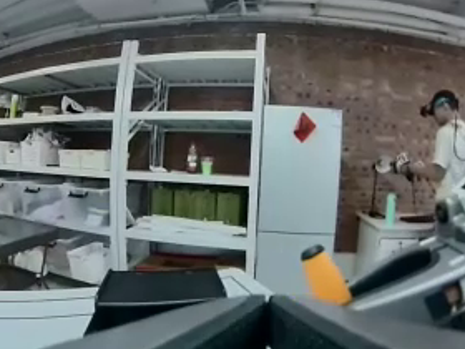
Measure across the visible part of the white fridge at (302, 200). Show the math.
Physical span ~ 51.6 cm
Edge pixels: (259, 197), (335, 203)
Span in pixels = sqrt((335 - 259)**2 + (203 - 197)**2) = 76 px
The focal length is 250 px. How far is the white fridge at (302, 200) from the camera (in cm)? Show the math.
Depth = focal length * physical span / span in pixels = 250 * 51.6 / 76 = 169.7 cm
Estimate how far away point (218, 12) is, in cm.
214.8
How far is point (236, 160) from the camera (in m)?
2.245
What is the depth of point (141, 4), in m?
1.977
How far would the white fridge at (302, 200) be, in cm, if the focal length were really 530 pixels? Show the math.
Depth = focal length * physical span / span in pixels = 530 * 51.6 / 76 = 359.8 cm
